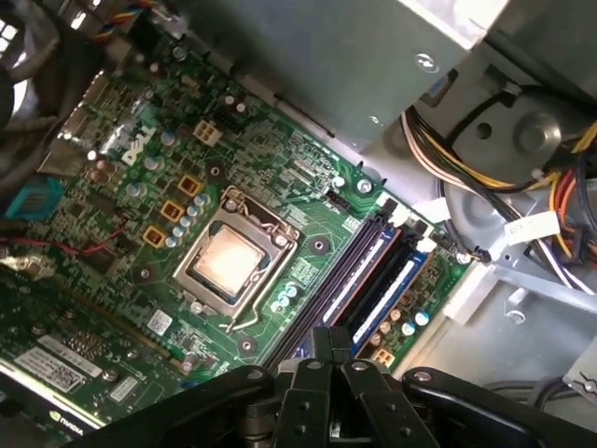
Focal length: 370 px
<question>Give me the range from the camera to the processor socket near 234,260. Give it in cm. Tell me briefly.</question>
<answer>The camera sees the processor socket near 234,260 at a depth of 21.5 centimeters.</answer>
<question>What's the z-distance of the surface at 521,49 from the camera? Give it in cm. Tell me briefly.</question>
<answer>Along the camera's viewing axis, the surface at 521,49 is 20.6 centimeters out.</answer>
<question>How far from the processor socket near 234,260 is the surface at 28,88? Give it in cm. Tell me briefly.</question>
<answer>The surface at 28,88 and the processor socket near 234,260 sit about 12.4 centimeters from each other.</answer>
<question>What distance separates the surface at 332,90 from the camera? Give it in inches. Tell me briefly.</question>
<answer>The surface at 332,90 has a depth from the camera of 5.9 inches.</answer>
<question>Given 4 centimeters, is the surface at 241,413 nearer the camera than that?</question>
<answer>nope</answer>
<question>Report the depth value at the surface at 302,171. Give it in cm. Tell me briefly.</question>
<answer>The camera sees the surface at 302,171 at a depth of 21.6 centimeters.</answer>
